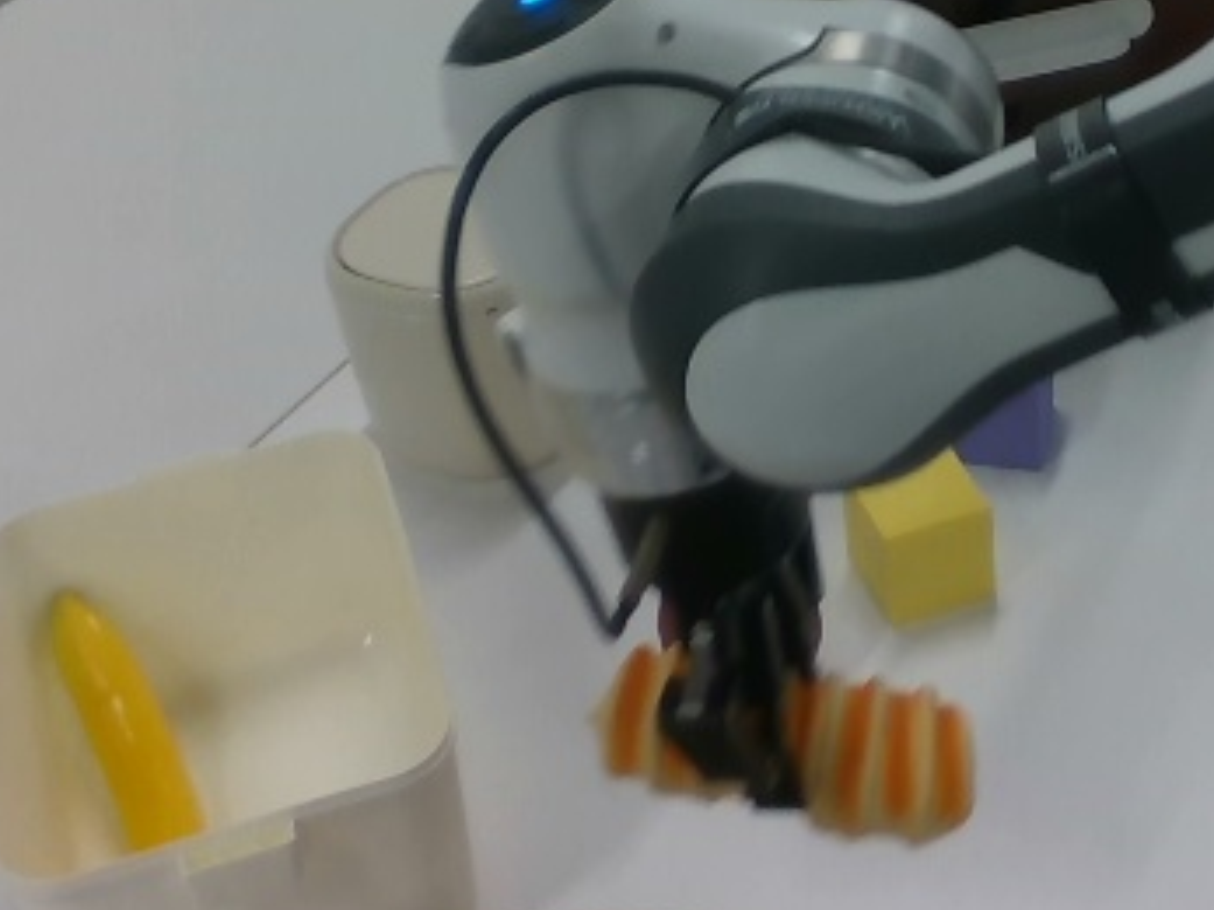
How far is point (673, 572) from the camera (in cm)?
76.1
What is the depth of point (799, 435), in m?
0.59
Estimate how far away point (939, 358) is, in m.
0.58
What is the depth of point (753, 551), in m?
0.76
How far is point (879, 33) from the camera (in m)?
0.67
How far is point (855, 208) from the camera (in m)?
0.59
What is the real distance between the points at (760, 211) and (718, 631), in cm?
23.6
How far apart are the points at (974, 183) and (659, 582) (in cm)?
25.6
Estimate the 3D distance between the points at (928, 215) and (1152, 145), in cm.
6.3
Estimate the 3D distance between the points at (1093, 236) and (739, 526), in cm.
23.7
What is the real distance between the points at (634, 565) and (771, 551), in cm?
5.0
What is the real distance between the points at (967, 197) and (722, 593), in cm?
24.7
